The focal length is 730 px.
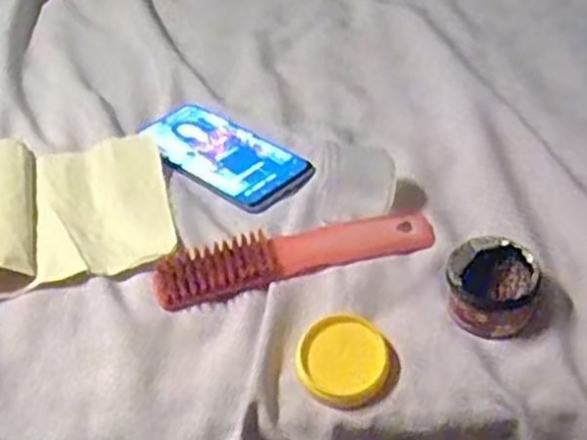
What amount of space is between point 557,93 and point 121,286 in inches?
16.55

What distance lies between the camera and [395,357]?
1.490 ft

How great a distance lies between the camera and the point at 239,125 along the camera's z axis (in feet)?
2.10

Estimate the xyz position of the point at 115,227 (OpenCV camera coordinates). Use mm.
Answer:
(-130, 5, 528)

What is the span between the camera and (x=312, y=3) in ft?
2.73

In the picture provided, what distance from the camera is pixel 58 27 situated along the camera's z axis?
0.81 meters

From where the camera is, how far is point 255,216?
0.56 m

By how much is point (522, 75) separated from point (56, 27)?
50.4 cm

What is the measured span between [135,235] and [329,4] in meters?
0.43

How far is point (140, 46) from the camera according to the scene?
2.486ft

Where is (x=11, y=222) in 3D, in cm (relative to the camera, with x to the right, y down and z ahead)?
(-20.0, 0.2, 51.2)

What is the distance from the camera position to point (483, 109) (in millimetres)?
621

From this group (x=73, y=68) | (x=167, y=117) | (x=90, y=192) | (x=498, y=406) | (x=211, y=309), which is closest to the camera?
(x=498, y=406)

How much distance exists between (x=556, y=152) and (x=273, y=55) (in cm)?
29.8

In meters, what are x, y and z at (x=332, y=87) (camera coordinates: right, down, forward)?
(0.037, -0.125, 0.689)

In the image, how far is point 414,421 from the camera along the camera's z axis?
435 millimetres

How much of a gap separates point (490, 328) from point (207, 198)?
0.24m

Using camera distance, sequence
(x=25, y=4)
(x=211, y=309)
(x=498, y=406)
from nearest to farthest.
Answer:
1. (x=498, y=406)
2. (x=211, y=309)
3. (x=25, y=4)

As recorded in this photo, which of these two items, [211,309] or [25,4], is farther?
[25,4]

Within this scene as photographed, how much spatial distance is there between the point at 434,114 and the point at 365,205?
0.500 feet

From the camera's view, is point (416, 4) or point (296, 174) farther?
point (416, 4)

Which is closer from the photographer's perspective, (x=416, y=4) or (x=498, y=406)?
(x=498, y=406)

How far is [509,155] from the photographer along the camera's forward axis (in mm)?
569
